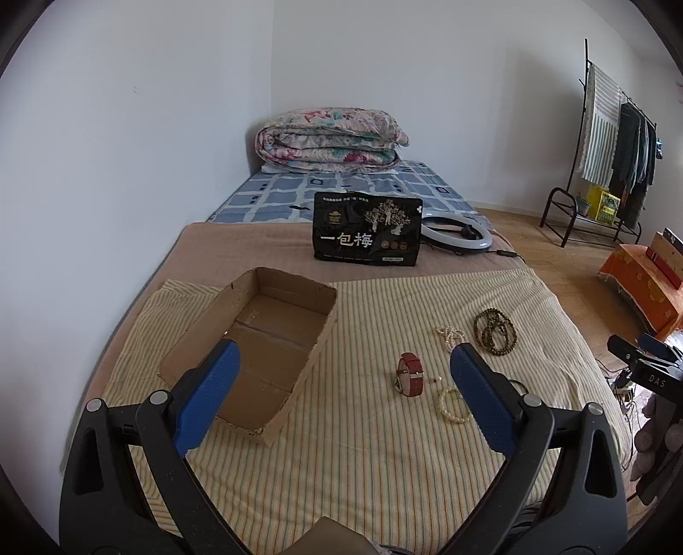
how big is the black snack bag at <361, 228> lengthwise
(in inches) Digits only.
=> 9.1
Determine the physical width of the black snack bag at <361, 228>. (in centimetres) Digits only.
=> 14.9
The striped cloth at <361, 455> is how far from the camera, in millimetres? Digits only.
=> 258
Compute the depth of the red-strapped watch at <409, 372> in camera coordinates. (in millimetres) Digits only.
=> 303
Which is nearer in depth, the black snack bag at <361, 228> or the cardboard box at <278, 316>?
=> cardboard box
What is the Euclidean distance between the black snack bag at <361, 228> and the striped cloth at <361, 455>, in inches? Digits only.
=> 17.1
